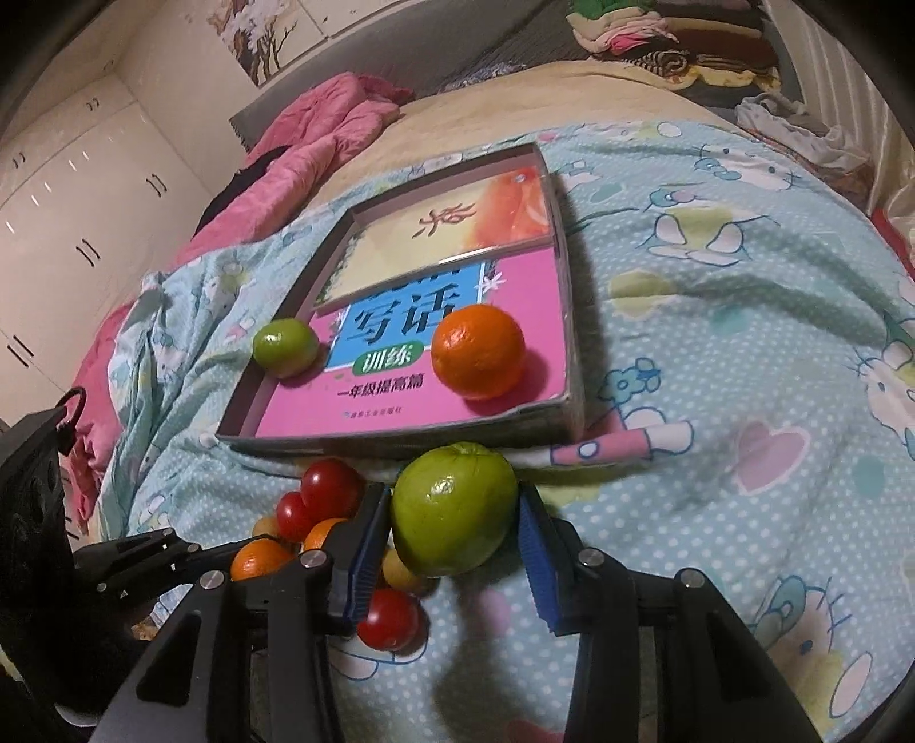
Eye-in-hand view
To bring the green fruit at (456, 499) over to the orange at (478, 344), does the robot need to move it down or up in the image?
up
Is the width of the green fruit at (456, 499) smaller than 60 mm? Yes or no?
yes
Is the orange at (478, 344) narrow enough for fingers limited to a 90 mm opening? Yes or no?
yes
